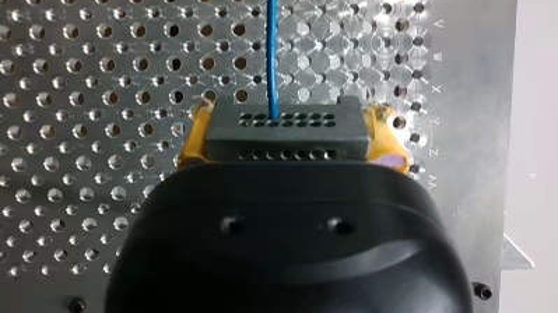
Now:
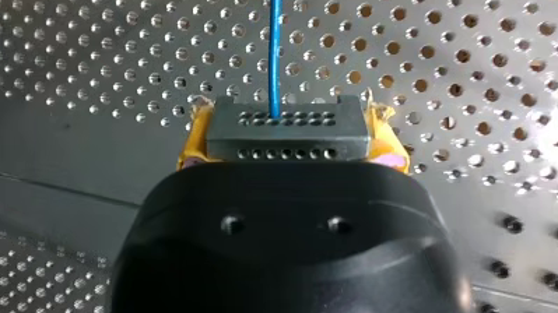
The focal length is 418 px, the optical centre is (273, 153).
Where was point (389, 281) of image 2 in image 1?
on the gripper
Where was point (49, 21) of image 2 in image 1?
out of view
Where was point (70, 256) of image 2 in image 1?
out of view
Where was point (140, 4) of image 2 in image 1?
out of view
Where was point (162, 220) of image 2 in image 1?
on the gripper
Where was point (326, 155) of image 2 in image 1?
moved
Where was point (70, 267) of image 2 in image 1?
out of view
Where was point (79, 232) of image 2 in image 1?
out of view
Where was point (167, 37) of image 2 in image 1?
out of view
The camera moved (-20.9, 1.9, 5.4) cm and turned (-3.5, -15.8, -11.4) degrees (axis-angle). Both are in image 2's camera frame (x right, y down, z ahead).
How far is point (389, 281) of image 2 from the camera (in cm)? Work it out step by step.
Same point in image 1: it moves with the camera, so can't triangulate
Depth ≈ 7.0 cm
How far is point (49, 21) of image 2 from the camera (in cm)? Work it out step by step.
Same point in image 1: out of view, so can't triangulate
Depth ≈ 32.0 cm
